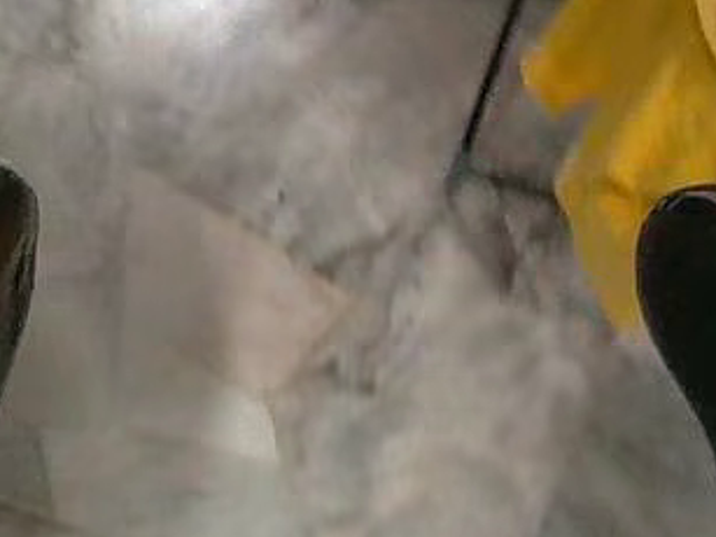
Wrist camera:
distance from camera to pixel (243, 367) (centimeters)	105.5
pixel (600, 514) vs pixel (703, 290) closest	pixel (703, 290)
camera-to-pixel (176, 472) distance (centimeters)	94.9
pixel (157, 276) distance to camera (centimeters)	110.2
